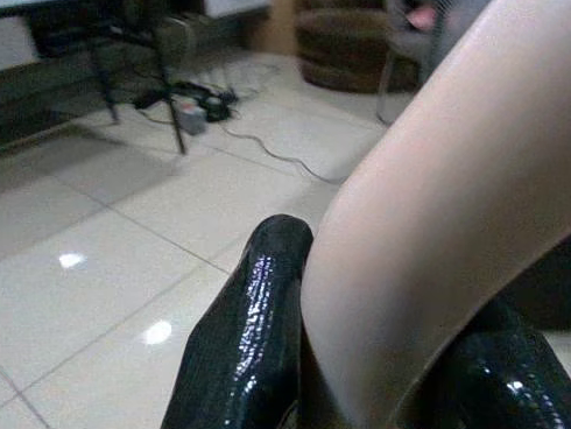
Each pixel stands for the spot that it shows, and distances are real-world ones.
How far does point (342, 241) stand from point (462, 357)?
0.021 metres

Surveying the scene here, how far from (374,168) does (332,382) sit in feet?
0.097

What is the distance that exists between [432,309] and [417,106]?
0.084 ft

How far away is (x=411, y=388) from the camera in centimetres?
6.6

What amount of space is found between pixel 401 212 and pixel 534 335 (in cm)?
2.5

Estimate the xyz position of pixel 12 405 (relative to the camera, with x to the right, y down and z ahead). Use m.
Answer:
(-0.537, 0.374, 0.990)

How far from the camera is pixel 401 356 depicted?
61 mm

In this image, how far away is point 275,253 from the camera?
0.071m

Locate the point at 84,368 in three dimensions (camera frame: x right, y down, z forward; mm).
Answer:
(-420, 323, 1040)

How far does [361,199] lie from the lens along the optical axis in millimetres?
61

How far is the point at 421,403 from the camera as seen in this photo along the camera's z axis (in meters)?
0.069

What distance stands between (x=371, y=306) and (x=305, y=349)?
0.042ft

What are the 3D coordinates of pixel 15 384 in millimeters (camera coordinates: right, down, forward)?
(-553, 347, 1030)

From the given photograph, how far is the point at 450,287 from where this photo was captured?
5.7cm

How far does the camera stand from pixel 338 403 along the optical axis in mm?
66

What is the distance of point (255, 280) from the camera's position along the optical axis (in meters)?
0.065

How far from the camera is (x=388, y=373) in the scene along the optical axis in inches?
2.46
